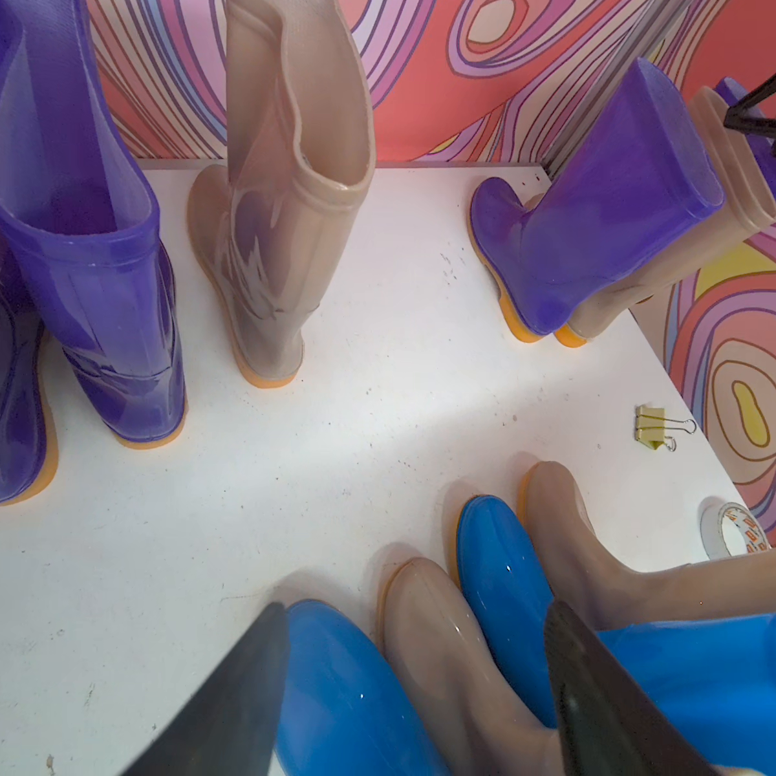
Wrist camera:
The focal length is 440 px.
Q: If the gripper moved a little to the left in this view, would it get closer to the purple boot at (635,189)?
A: No
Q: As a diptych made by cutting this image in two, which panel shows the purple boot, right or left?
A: Right
